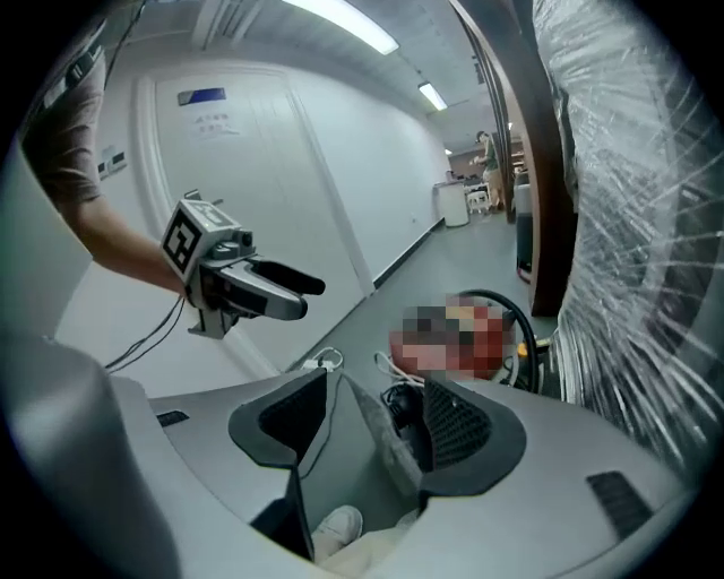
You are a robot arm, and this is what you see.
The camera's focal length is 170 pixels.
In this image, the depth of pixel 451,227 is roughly 253.4 cm.
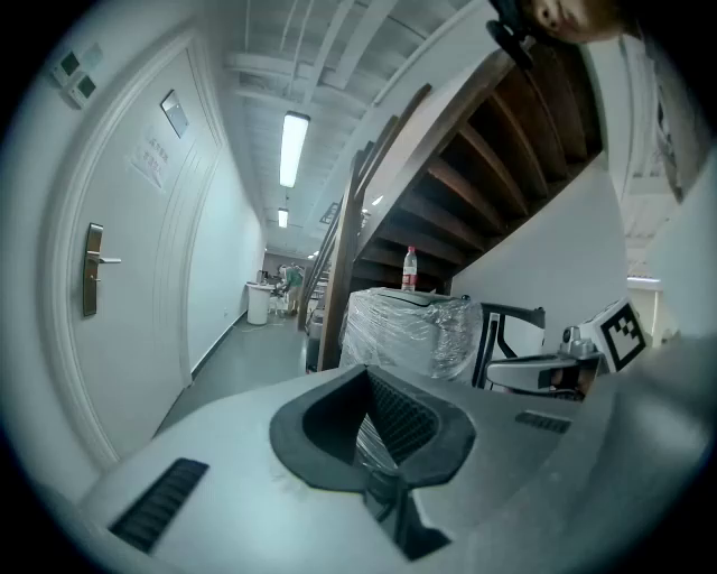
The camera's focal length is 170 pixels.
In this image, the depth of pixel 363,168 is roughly 129.2 cm.
